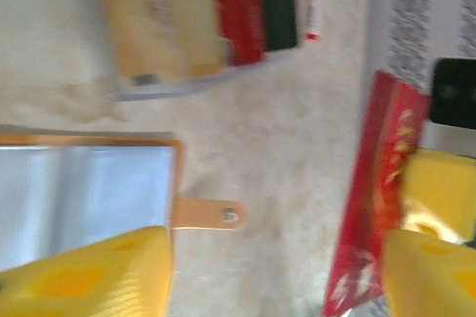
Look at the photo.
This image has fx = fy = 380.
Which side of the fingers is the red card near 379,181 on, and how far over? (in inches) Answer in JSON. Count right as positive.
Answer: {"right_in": 1.4}
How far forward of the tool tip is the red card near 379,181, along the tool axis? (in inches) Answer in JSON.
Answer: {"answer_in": 1.7}
